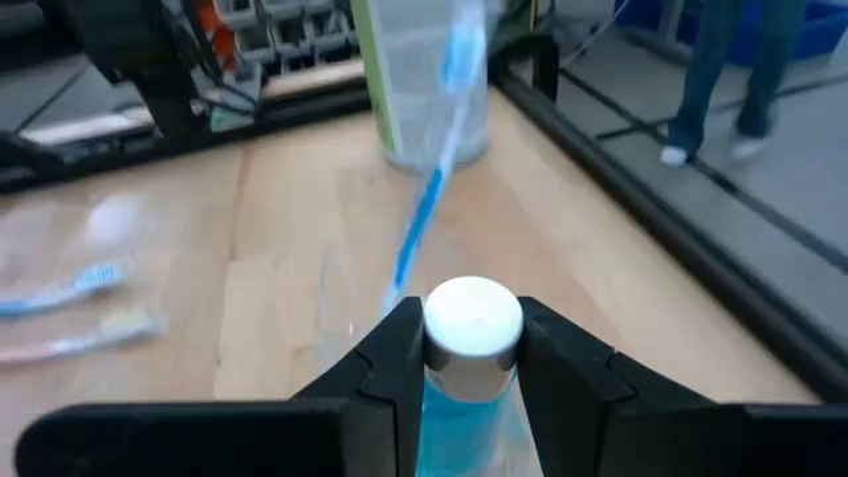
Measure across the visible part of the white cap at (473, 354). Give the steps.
True size ≈ 2.8 cm
Edge pixels: (473, 277), (473, 402)
Size in the image = 402 - 277 = 125 px
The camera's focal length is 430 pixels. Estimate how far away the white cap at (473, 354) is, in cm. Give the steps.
Distance from the camera = focal length × true size / size in the image = 430 × 2.8 / 125 = 9.6 cm
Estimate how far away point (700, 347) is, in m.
0.234
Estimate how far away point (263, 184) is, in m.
0.413
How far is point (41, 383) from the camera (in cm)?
26.9
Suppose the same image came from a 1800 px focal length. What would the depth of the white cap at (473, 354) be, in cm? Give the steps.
Distance from the camera = focal length × true size / size in the image = 1800 × 2.8 / 125 = 40.3 cm
